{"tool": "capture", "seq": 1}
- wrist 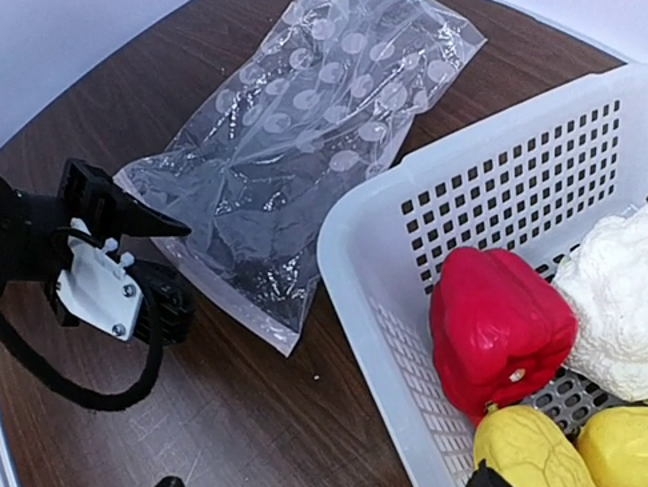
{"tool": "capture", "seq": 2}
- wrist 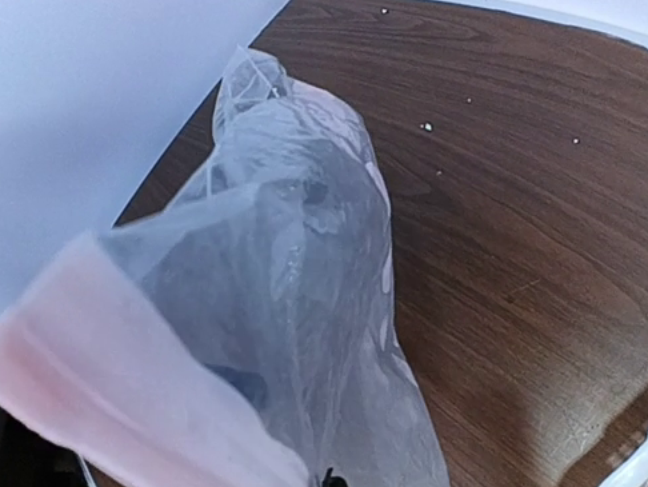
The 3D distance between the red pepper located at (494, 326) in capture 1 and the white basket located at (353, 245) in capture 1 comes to 7.7 centimeters.
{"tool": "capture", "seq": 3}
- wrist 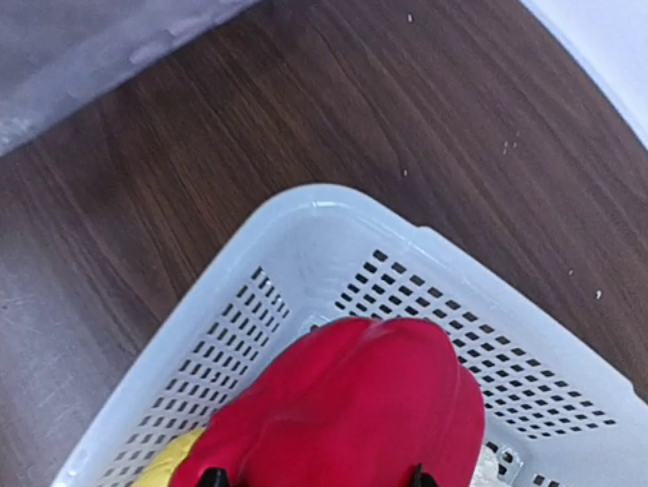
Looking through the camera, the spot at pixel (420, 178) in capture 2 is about 39.0 centimeters away.
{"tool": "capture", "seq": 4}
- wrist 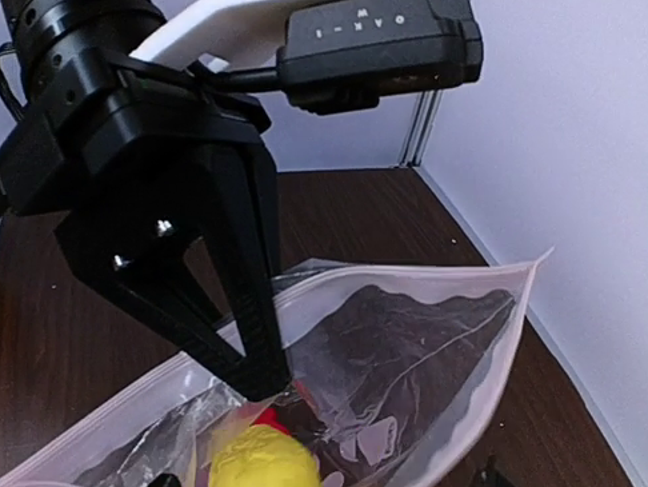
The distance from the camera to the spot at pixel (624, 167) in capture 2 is 29.9 centimeters.
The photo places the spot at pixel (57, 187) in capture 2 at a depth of 58.3 centimeters.
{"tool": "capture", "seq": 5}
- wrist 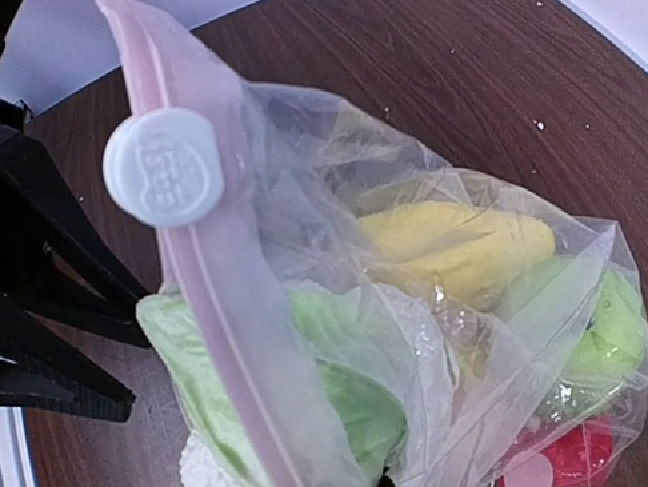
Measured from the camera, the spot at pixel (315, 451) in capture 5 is 7.4 centimeters away.
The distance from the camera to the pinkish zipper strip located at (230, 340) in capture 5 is 6.6 centimeters.
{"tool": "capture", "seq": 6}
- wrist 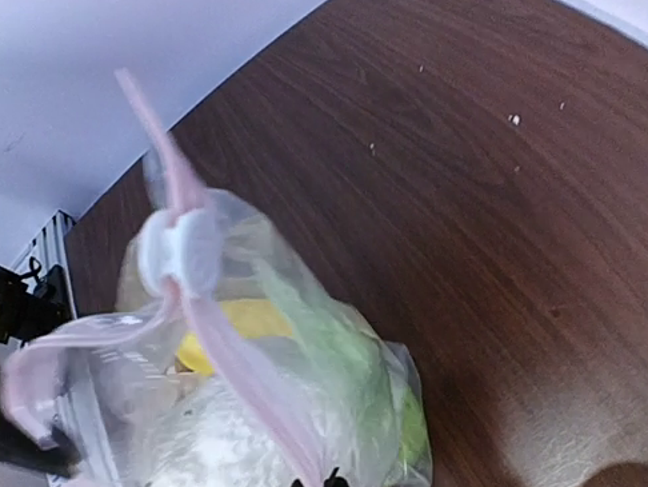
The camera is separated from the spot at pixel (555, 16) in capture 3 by 38.8 centimeters.
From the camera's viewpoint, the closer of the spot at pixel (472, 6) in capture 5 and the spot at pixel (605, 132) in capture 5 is the spot at pixel (605, 132) in capture 5.
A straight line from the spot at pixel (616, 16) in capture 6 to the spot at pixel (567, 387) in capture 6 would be 40.6 centimeters long.
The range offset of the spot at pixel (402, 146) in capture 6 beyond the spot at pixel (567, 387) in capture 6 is 14.8 centimeters.
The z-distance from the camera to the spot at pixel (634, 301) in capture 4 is 44.7 centimeters.
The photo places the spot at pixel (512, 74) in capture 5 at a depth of 40.3 centimeters.
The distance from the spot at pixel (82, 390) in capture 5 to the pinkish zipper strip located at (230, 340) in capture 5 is 6.6 centimeters.
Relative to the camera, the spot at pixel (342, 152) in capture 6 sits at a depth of 45.1 centimeters.
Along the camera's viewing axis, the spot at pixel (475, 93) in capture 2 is 39.9 centimeters out.
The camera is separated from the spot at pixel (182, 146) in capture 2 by 60.5 centimeters.
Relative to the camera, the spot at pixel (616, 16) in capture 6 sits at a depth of 39.1 centimeters.
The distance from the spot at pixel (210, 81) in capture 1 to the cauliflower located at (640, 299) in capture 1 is 49.0 centimeters.
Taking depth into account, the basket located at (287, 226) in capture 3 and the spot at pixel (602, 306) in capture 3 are 26.9 centimeters apart.
